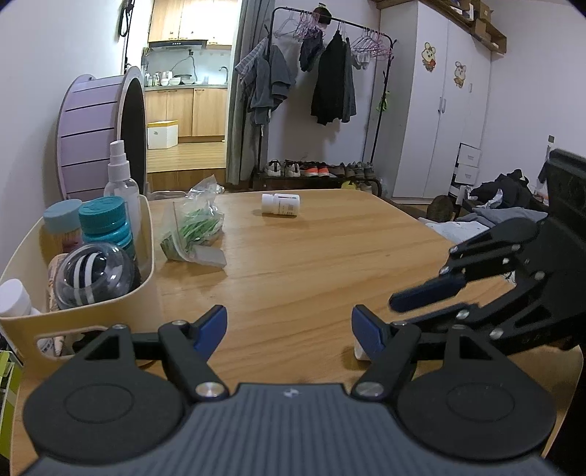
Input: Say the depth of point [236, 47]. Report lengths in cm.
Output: Approximately 162.5 cm.
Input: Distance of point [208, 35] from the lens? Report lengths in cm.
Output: Its depth is about 276.1 cm.
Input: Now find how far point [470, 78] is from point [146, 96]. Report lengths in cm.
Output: Roughly 369.2 cm.
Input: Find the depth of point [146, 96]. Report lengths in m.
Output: It's roughly 2.766 m from the lens.
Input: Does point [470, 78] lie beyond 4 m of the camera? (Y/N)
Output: N.
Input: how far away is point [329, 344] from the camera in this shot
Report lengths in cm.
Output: Roughly 21.4 cm from the viewpoint.
